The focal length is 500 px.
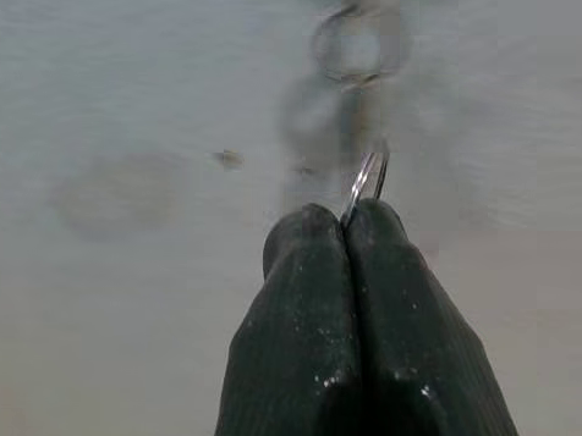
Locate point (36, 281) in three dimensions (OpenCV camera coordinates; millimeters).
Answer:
(-140, 35, 276)

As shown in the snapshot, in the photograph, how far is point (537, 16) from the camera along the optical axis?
150mm

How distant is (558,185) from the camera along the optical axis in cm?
17.3

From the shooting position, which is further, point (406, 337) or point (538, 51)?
point (538, 51)

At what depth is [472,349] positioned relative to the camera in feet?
0.21

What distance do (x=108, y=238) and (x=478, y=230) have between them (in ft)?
0.56

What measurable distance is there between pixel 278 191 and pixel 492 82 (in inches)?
3.58

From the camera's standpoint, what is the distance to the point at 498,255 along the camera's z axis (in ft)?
0.63

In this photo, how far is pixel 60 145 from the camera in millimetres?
227

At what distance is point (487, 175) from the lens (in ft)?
0.58

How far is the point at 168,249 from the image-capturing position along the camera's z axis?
238 mm

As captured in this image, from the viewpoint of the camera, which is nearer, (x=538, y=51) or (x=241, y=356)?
(x=241, y=356)

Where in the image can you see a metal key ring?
[363, 175]

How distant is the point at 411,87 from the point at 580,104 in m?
0.06

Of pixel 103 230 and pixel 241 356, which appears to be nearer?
pixel 241 356

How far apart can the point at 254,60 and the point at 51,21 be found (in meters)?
0.09

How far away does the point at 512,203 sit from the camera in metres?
0.18

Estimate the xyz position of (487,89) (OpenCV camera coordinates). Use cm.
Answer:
(6.6, -4.3, 16.4)
